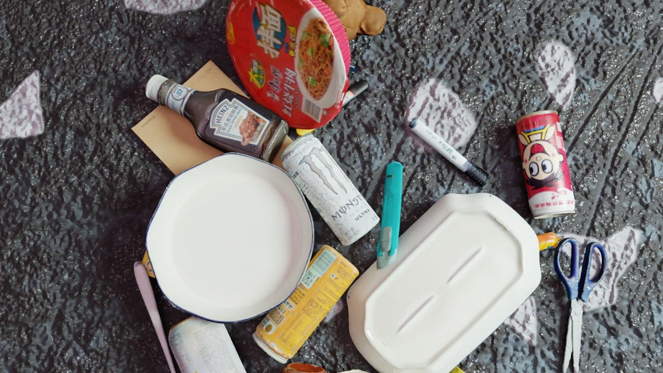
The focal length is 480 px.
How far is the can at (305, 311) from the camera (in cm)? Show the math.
Edges: (343, 256), (265, 352)
Actual size ≈ 15.5 cm
Size in the image = sqrt((343 - 265)^2 + (352 - 256)^2) = 124 px
Depth = focal length * actual size / size in the image = 480 * 15.5 / 124 = 60.0 cm
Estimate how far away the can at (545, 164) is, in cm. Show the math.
Edges: (535, 111), (555, 216)
Actual size ≈ 13.8 cm
Size in the image = sqrt((555 - 535)^2 + (216 - 111)^2) = 107 px
Depth = focal length * actual size / size in the image = 480 * 13.8 / 107 = 61.9 cm
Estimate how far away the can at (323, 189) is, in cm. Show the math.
Edges: (292, 141), (364, 235)
Actual size ≈ 15.2 cm
Size in the image = sqrt((364 - 292)^2 + (235 - 141)^2) = 118 px
Depth = focal length * actual size / size in the image = 480 * 15.2 / 118 = 61.8 cm
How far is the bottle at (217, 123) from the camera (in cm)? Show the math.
Edges: (146, 83), (282, 144)
Actual size ≈ 20.0 cm
Size in the image = sqrt((282 - 146)^2 + (144 - 83)^2) = 149 px
Depth = focal length * actual size / size in the image = 480 * 20.0 / 149 = 64.4 cm
